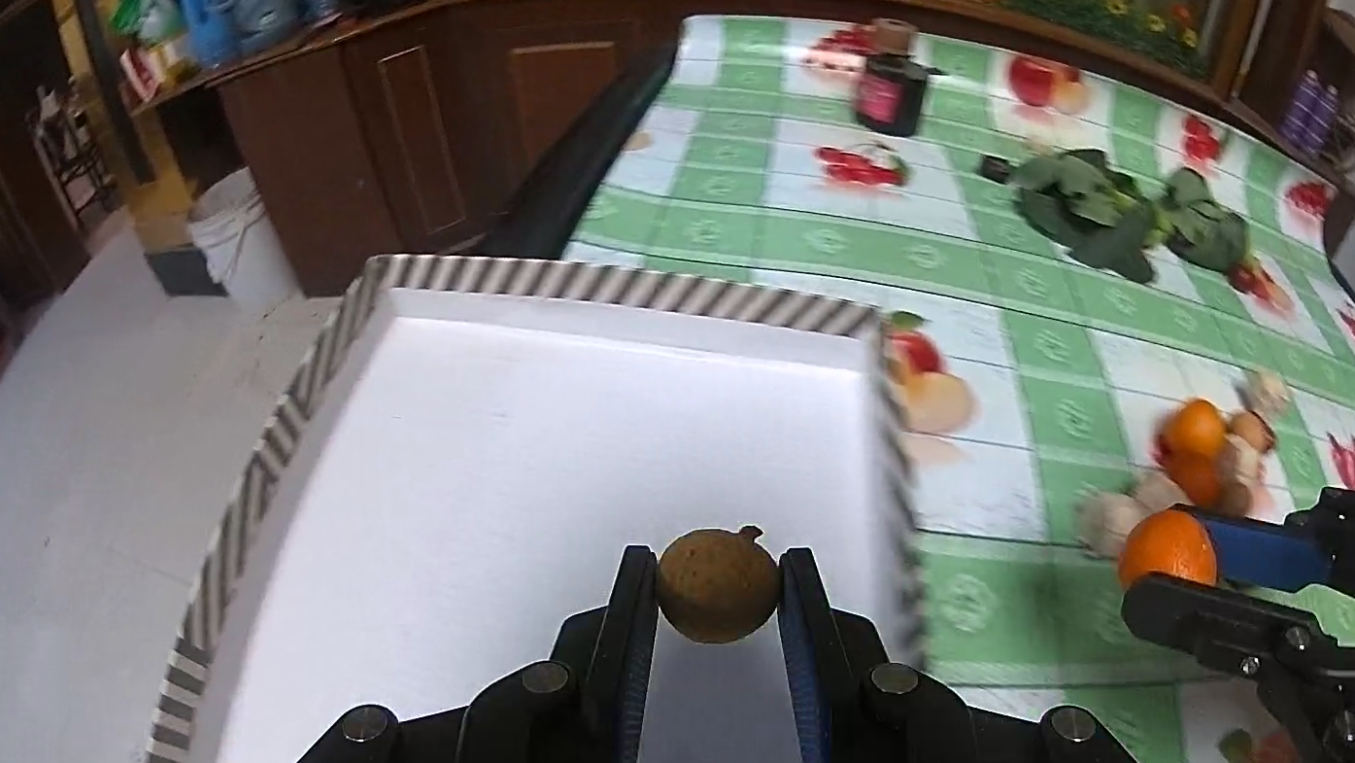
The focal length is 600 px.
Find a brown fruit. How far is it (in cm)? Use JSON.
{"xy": [719, 586], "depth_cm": 10.9}
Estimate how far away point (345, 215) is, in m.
1.204
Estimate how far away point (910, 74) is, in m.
0.382
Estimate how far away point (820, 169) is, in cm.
37.5
